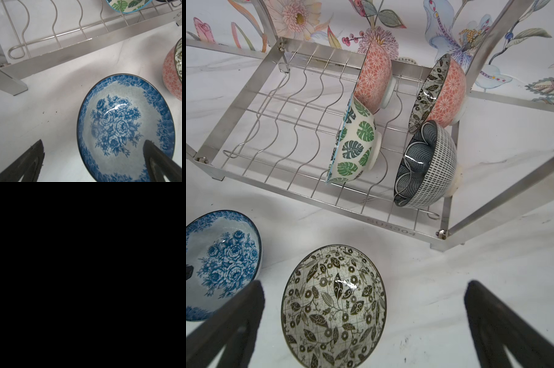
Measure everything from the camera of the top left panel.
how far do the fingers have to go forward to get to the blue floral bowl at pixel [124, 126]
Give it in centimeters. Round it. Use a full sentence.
To be level with the blue floral bowl at pixel [124, 126], the gripper must still advance 6 centimeters.

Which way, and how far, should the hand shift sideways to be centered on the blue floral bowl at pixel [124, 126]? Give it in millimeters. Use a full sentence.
The left/right displacement of the blue floral bowl at pixel [124, 126] relative to the tool tip is 50 millimeters to the right.

